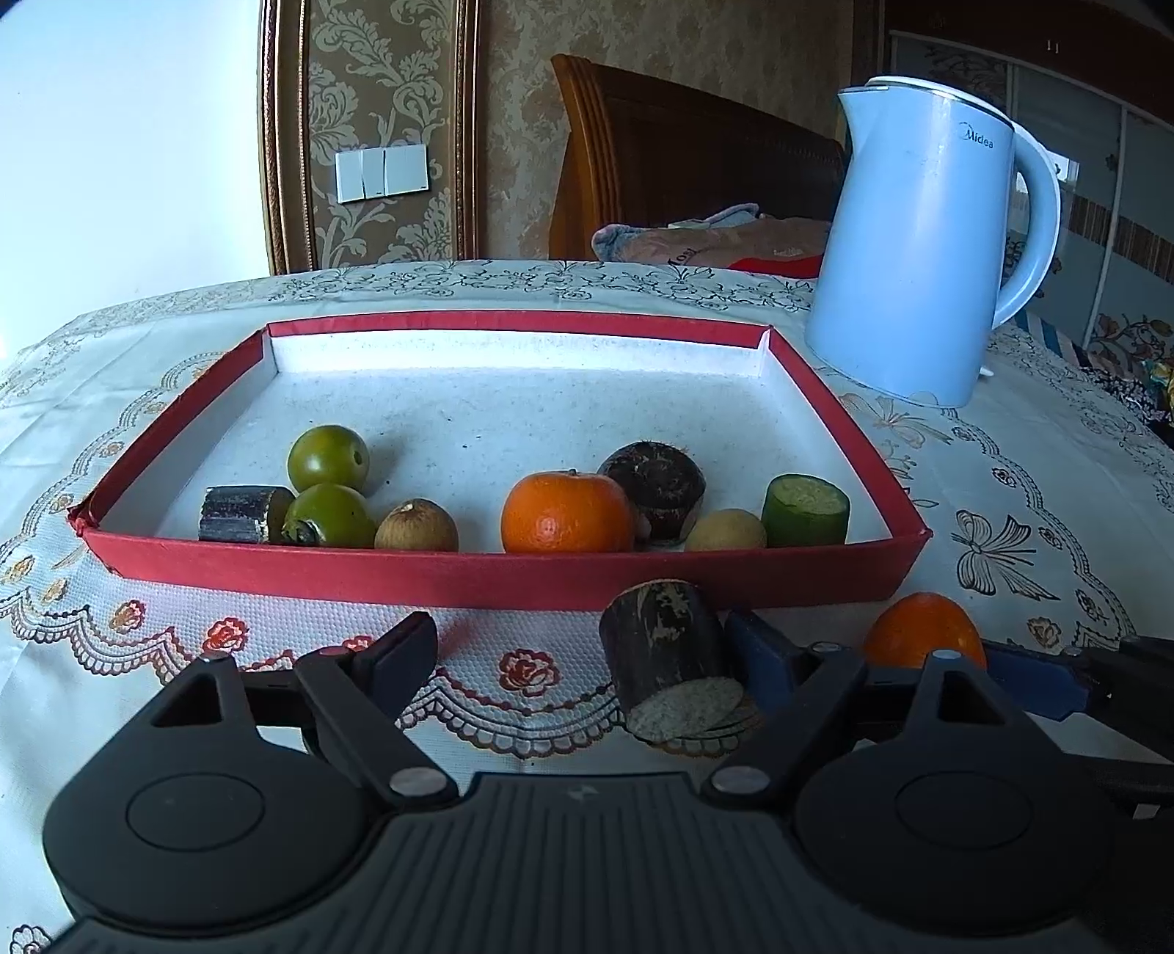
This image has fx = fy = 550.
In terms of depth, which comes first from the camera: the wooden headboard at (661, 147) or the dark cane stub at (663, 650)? the dark cane stub
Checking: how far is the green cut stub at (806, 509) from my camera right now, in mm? 179mm
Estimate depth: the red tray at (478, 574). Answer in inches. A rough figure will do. 6in
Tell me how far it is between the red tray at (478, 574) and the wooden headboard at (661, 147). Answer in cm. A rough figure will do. 133cm
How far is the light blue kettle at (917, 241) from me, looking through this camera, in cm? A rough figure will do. 29cm
